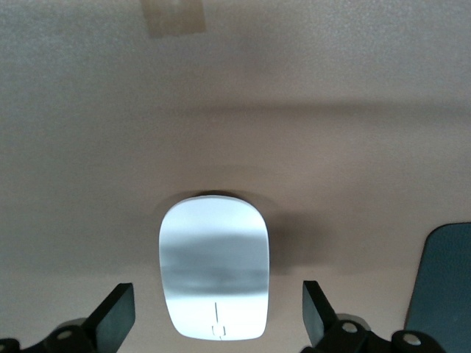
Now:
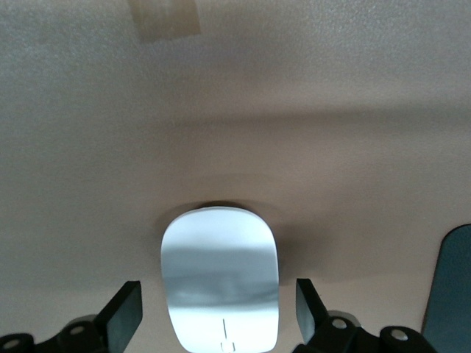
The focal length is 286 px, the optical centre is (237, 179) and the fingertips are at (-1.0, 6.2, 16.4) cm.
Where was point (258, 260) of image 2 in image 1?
[251, 249]
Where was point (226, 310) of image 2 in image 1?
[218, 296]
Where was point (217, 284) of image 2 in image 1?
[211, 270]
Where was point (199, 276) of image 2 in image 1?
[194, 262]
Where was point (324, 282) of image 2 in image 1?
[314, 274]
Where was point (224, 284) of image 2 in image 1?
[218, 271]
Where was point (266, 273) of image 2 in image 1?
[258, 261]
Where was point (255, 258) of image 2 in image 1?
[247, 247]
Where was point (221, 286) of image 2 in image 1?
[214, 273]
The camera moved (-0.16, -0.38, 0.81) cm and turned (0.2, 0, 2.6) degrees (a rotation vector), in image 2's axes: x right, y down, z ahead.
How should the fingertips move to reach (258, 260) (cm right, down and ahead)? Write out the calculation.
In image 1: (251, 249)
Lens distortion: small
Corrected for the turn = (251, 249) rotated by (-0.2, 0, -2.6) degrees = (254, 249)
Disparity in y = 249 − 260 = -11 px
Pixels from centre = 249 − 179 = 70 px
Depth = (focal length × move down − pixels from centre × move ahead) / disparity = (286 × (-0.38) − 70 × 0.81) / (-11) = (-108.68 − 56.7) / (-11) = -165.38 / (-11) = 15.0 cm
Right of the camera = (x − centre x) × depth / focal length = (258 − 237) × 15.0 / 286 = 1.1 cm
Down from the camera = (y − centre y) × depth / focal length = (260 − 179) × 15.0 / 286 = 4.2 cm
Offset = (right, down, depth) − fingertips = (1.1, 4.2, 15.0) − (-1.0, 6.2, 16.4) = (2.1, -2.0, -1.4) cm
If I closed now, would that point be between the fingertips? no
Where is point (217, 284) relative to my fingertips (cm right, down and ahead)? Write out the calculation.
In image 1: (211, 270)
Lens distortion: small
Corrected for the turn = (211, 270) rotated by (-0.2, 0, -2.6) degrees = (215, 272)
Disparity in y = 272 − 284 = -12 px
Pixels from centre = 272 − 179 = 93 px
Depth = (focal length × move down − pixels from centre × move ahead) / disparity = (286 × (-0.38) − 93 × 0.81) / (-12) = (-108.68 − 75.33) / (-12) = -184.01 / (-12) = 15.3 cm
Right of the camera = (x − centre x) × depth / focal length = (217 − 237) × 15.3 / 286 = -1.1 cm
Down from the camera = (y − centre y) × depth / focal length = (284 − 179) × 15.3 / 286 = 5.6 cm
Offset = (right, down, depth) − fingertips = (-1.1, 5.6, 15.3) − (-1.0, 6.2, 16.4) = (-0.1, -0.6, -1.1) cm
If I closed now, would that point be between the fingertips? yes
